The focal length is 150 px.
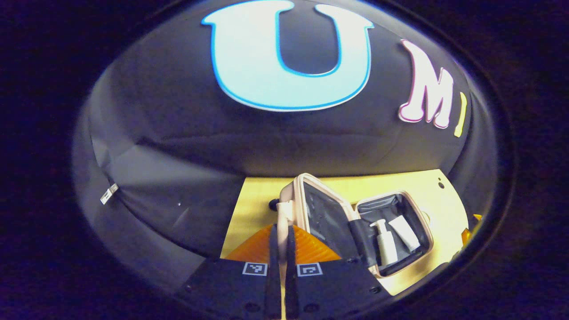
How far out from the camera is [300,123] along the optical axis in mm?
315

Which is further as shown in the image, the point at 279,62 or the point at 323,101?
the point at 323,101

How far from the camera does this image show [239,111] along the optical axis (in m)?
0.278

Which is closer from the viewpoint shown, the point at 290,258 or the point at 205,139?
the point at 290,258

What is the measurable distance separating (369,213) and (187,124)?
0.643 m

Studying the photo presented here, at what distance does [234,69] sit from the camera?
19.5cm

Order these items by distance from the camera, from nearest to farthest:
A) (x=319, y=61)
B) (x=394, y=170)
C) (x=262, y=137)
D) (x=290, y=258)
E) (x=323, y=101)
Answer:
1. (x=290, y=258)
2. (x=319, y=61)
3. (x=323, y=101)
4. (x=262, y=137)
5. (x=394, y=170)

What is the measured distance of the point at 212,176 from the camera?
0.472 m

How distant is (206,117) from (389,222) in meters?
0.656

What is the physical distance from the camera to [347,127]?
320mm

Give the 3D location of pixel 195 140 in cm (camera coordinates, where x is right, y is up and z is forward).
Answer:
(-25.5, 7.0, 33.6)

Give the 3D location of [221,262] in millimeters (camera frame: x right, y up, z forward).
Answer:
(-42, -72, 62)

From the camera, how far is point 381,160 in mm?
425

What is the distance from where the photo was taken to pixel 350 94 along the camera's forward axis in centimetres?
24.0

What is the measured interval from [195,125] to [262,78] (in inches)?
8.35

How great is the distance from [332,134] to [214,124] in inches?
11.44

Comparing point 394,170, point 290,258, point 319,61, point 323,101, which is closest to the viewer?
point 290,258

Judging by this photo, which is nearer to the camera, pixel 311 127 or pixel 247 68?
pixel 247 68

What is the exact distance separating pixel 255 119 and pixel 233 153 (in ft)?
0.479

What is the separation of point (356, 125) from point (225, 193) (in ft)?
1.787

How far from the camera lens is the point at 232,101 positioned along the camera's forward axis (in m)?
0.255

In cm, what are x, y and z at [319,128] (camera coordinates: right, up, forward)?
(7.5, 9.3, 32.6)
